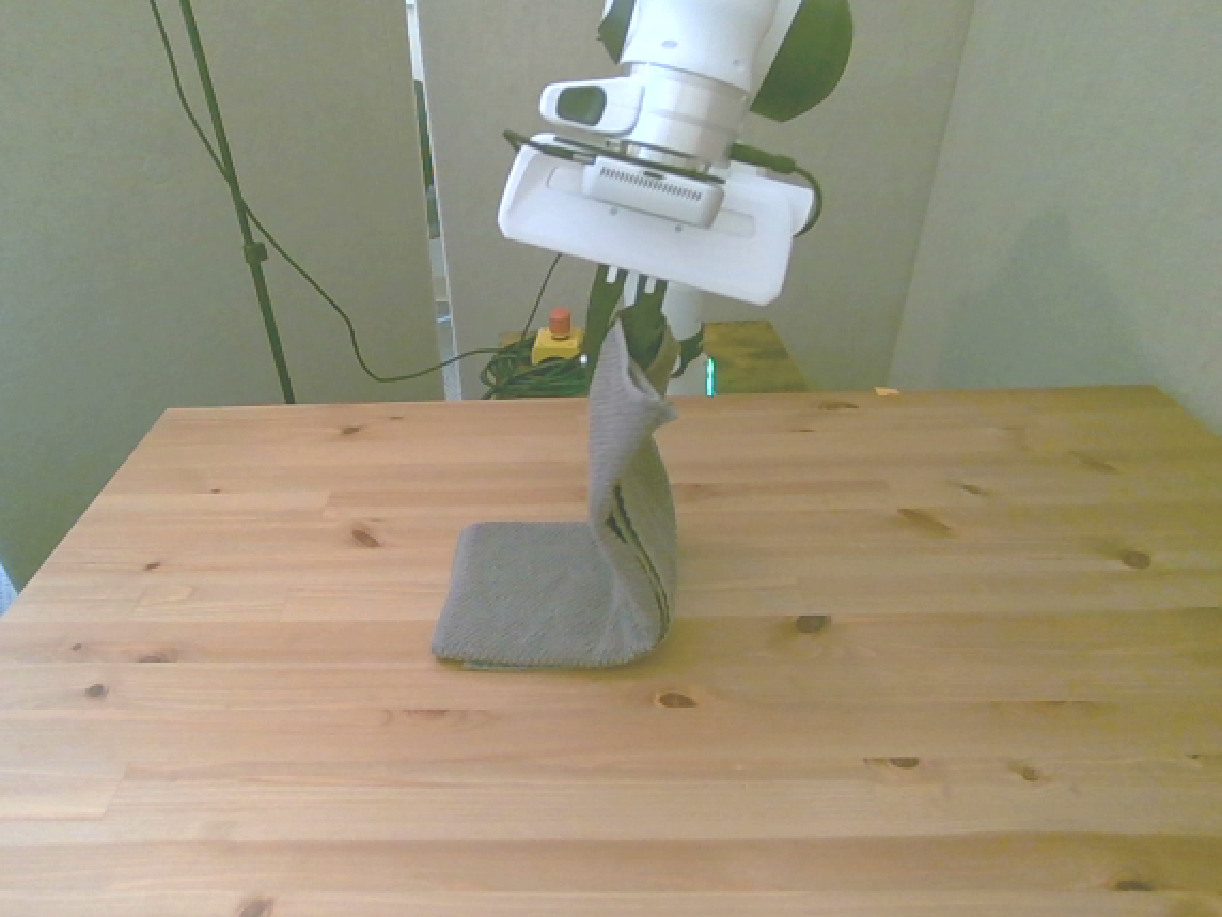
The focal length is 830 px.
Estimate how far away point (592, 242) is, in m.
0.568
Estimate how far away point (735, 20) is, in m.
0.498
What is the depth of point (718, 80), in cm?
50.7
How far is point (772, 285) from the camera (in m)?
0.555
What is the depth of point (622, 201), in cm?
55.7
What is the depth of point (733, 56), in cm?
50.8
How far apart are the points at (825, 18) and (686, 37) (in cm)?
14.1
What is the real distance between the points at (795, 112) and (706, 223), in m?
0.144
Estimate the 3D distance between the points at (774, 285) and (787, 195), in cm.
5.7
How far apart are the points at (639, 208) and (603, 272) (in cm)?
5.0
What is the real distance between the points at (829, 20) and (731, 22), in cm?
12.2
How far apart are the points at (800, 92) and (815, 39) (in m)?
0.035
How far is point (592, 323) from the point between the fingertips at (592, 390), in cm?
5.2
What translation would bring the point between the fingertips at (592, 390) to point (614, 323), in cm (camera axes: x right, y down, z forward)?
1.3, -4.5, -2.8
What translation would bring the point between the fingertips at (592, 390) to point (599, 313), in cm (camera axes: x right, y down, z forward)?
0.3, -5.2, -2.9
